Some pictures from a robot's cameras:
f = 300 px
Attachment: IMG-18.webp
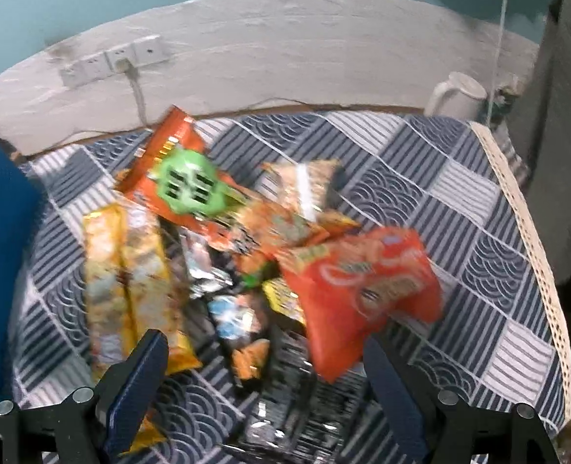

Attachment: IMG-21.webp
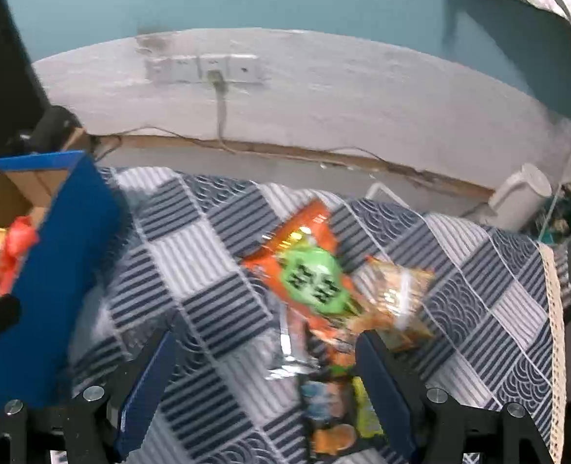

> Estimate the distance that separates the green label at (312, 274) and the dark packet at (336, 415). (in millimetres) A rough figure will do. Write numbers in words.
one hundred twenty-six millimetres
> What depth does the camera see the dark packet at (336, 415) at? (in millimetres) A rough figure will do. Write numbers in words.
two hundred twenty-one millimetres
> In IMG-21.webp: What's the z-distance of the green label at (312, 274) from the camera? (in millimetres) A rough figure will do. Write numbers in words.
two hundred thirty-one millimetres
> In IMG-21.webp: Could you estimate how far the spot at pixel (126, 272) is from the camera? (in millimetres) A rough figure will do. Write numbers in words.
two hundred ninety-two millimetres
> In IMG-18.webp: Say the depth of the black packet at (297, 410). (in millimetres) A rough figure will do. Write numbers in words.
one hundred seventy-four millimetres
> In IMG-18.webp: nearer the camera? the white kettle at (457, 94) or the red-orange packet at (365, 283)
the red-orange packet
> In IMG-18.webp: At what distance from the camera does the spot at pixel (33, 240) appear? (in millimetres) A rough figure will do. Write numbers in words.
two hundred sixty-one millimetres
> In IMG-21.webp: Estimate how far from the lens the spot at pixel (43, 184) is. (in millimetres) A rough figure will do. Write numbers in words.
three hundred fourteen millimetres
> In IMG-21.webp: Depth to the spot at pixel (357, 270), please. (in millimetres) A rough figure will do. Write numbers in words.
three hundred twenty-six millimetres
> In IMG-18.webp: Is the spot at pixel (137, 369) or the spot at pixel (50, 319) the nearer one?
the spot at pixel (137, 369)
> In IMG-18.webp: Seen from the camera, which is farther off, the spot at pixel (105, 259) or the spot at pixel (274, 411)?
the spot at pixel (105, 259)
